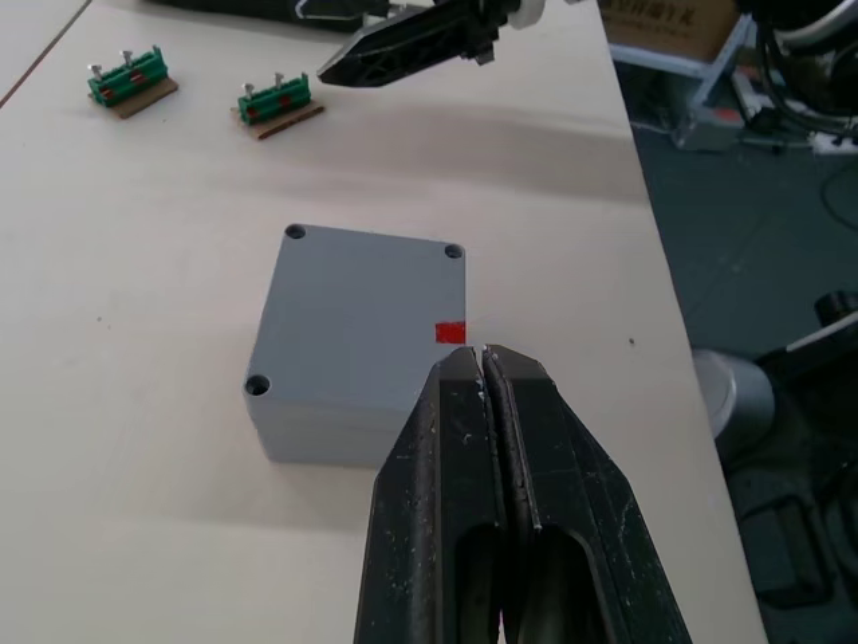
Query: 50 millimeters of clearance, enough for the lid?
1) Yes
2) No
Result: 2)
Query: Looking at this photo, what's the depth of the lid?
1) 84 millimeters
2) 125 millimeters
3) 56 millimeters
4) 185 millimeters
Result: 4)
